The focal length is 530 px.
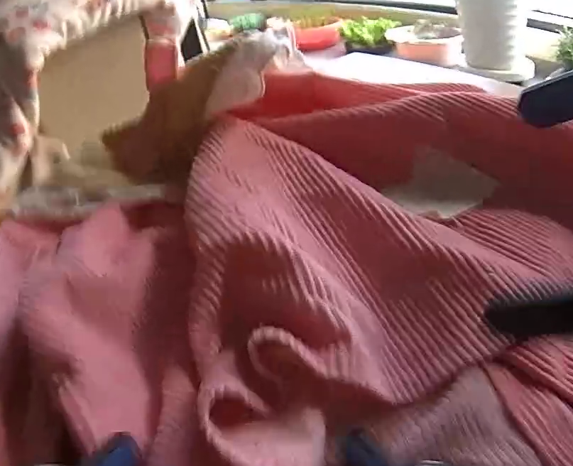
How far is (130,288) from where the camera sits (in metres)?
0.197

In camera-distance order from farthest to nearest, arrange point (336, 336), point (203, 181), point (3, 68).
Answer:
1. point (3, 68)
2. point (203, 181)
3. point (336, 336)

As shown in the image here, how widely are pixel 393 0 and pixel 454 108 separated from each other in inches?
103.52

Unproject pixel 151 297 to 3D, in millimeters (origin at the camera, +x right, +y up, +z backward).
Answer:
(-51, -24, -196)

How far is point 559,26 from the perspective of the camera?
1.822 m

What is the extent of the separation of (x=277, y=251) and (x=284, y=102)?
13.2 centimetres

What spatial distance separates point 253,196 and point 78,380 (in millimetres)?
99

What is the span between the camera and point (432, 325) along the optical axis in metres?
0.182

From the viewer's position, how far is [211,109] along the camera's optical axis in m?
0.282

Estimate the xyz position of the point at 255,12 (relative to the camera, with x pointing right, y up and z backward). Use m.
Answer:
(-0.172, 1.479, -3.338)

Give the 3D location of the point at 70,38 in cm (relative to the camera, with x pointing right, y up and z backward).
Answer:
(-31.2, 30.4, -71.6)

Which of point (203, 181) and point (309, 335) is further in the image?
point (203, 181)

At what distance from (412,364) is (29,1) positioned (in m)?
0.789

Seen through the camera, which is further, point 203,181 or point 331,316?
point 203,181

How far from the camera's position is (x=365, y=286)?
196 mm

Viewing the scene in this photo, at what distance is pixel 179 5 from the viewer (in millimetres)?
868

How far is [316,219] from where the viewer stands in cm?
21.4

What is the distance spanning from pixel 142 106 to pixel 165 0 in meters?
0.190

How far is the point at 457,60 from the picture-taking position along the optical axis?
6.839ft

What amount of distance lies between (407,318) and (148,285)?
9.8cm

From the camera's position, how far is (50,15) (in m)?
0.687

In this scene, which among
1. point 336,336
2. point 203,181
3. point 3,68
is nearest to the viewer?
point 336,336

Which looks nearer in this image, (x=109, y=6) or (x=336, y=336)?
(x=336, y=336)
